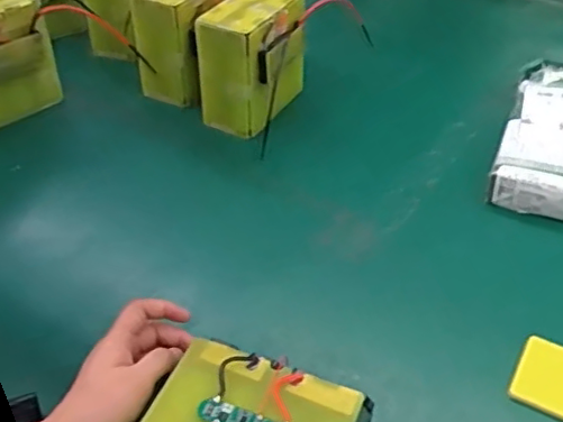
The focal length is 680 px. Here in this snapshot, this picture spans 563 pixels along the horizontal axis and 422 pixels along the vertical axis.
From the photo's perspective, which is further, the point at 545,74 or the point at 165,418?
the point at 545,74

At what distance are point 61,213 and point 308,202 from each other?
294 mm

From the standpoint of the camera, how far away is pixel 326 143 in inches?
32.05

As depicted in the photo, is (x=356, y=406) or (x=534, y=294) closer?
(x=356, y=406)

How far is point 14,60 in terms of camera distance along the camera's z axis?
78.2 cm

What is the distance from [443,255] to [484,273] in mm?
46

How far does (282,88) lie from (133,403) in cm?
47.8

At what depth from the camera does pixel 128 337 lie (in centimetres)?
52.2

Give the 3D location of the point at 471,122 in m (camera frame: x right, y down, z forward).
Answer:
(0.242, -0.113, 0.856)

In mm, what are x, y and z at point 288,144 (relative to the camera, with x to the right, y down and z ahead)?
(8, -81, 814)

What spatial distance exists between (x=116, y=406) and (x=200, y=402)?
0.06 meters

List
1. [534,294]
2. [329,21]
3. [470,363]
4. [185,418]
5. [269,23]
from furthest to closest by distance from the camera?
[329,21]
[269,23]
[534,294]
[470,363]
[185,418]

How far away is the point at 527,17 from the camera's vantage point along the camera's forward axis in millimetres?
1089

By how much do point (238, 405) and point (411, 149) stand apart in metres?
0.44

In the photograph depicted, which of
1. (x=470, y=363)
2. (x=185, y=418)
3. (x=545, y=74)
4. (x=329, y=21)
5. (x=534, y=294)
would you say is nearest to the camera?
(x=185, y=418)

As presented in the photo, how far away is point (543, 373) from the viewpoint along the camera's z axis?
1.874 ft

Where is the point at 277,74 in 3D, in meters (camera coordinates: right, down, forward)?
(-0.005, -0.161, 0.797)

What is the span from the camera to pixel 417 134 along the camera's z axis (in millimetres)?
832

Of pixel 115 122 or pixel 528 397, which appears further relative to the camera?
pixel 115 122

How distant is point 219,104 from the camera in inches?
31.70

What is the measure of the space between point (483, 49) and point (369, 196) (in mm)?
397

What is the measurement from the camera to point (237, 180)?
0.80m

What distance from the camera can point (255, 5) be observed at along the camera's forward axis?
796 mm
